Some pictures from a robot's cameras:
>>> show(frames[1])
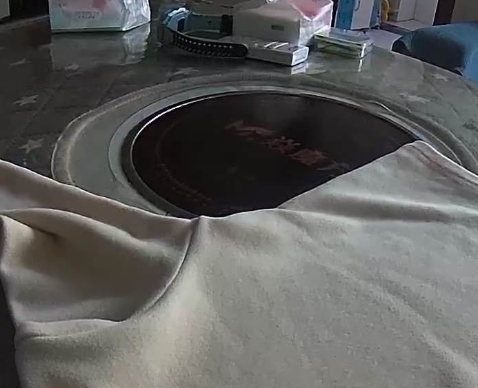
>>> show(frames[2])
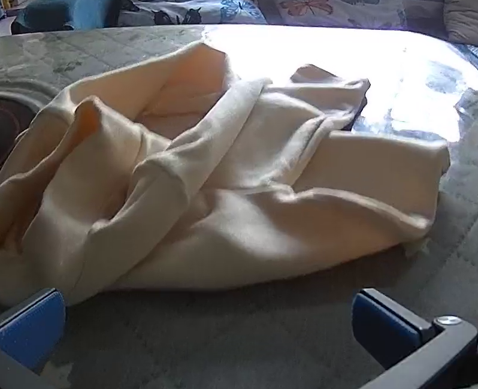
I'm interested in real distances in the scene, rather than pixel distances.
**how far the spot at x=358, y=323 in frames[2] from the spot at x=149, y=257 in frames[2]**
Just about 0.128 metres.

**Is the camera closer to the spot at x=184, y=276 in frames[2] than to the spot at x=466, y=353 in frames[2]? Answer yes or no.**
no

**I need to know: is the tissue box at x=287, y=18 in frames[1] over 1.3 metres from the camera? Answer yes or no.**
no

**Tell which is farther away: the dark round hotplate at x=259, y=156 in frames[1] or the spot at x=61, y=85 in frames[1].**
The spot at x=61, y=85 in frames[1], by depth.

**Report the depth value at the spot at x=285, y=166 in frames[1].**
Maybe 0.357 metres.

